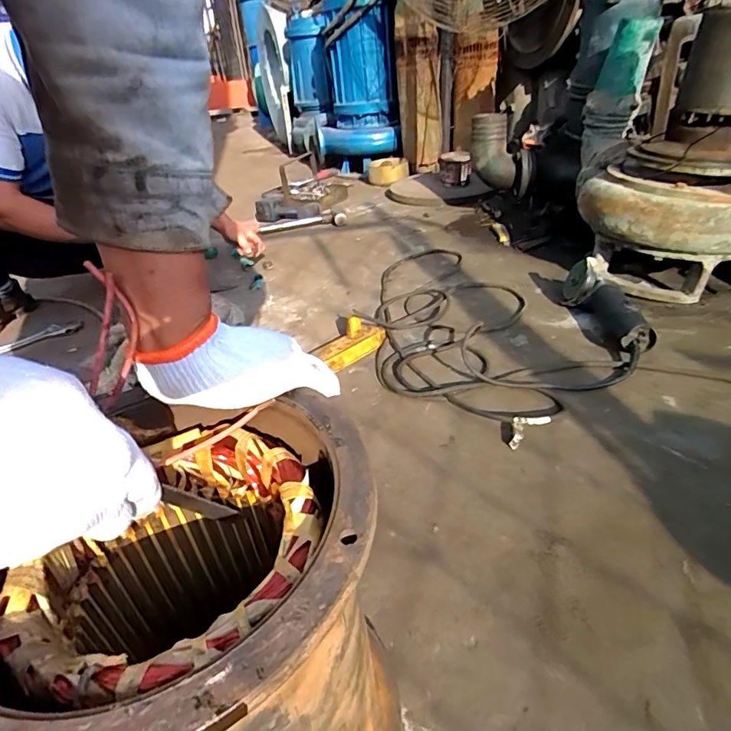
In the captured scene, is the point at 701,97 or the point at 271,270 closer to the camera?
the point at 701,97

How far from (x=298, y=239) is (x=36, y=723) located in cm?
165.6

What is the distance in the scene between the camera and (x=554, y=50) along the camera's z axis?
5.899ft

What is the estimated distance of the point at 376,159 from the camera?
97.28 inches

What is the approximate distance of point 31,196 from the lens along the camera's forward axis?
114.8 cm

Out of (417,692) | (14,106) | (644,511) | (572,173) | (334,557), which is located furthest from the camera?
(572,173)

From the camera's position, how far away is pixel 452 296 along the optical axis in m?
1.206

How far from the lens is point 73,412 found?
0.236m

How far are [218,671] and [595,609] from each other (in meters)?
0.474

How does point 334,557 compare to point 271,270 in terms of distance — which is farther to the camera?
point 271,270

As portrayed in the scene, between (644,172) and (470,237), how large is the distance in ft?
1.850

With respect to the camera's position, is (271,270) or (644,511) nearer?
(644,511)

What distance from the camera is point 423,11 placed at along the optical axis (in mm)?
1862

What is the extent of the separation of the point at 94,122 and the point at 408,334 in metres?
0.854

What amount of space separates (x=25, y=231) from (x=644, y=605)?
141.3cm

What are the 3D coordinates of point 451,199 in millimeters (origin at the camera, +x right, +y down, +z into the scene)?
(355, -683, 1983)

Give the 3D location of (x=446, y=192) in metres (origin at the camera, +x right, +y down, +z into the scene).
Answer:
(0.341, -0.729, 2.031)

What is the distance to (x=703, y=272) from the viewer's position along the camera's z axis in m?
1.036

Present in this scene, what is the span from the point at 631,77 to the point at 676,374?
0.790 meters

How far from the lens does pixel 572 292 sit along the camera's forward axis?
1.111 meters

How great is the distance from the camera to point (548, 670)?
0.482 m

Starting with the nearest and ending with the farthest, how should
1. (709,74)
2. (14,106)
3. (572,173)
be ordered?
(709,74) < (14,106) < (572,173)

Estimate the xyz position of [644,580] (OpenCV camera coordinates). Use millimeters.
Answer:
(318, 245, 549)
